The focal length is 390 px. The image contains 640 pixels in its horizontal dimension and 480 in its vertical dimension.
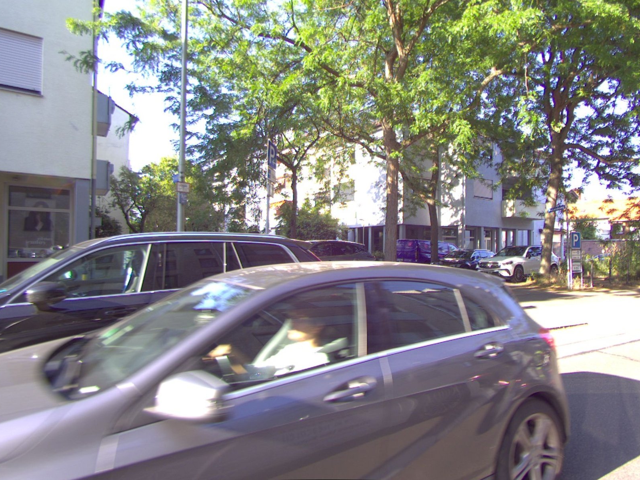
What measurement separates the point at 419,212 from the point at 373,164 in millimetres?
4787

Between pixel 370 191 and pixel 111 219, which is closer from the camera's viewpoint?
pixel 111 219

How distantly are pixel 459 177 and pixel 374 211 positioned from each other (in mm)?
6185

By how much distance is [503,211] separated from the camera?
93.1ft

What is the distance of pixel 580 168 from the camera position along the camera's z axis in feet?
62.8

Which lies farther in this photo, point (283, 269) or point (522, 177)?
point (522, 177)

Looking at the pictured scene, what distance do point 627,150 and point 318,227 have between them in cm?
1903

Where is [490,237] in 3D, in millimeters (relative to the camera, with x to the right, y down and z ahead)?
(13785, -227, 31442)

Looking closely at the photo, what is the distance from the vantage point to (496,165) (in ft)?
82.2

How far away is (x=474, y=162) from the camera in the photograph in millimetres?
23418

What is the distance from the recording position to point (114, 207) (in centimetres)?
2655

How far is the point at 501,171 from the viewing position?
24674 mm

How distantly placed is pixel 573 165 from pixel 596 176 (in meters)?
1.22

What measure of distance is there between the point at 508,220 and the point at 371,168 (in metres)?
11.1

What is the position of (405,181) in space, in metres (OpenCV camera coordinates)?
(4.80, -3.11, 21.80)

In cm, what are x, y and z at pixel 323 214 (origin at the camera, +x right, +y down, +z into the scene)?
(25, -182, 2969)

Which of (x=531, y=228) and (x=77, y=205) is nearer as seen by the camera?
(x=77, y=205)

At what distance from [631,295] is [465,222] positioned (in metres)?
17.9

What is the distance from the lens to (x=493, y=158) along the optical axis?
93.0 ft

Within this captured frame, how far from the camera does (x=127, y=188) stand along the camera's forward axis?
2445 cm

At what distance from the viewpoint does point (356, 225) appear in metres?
30.2

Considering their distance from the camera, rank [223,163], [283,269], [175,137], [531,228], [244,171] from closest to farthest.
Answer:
[283,269] < [175,137] < [223,163] < [244,171] < [531,228]

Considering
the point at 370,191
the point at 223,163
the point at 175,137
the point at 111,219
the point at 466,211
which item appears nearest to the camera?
the point at 175,137
